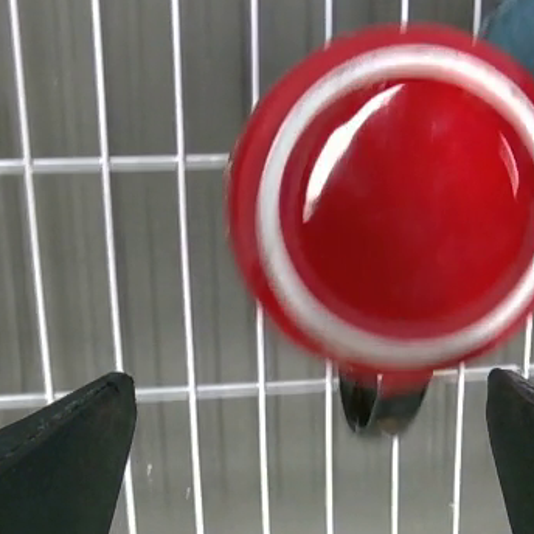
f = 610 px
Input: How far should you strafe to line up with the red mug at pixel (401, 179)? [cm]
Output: About 2.0 cm right.
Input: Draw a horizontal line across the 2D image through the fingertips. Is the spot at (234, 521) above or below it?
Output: The spot at (234, 521) appears below the fingertips in the 2D image.
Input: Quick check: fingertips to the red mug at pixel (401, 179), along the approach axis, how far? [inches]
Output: Estimated 1.1 in.
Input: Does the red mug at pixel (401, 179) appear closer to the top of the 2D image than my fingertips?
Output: Yes.
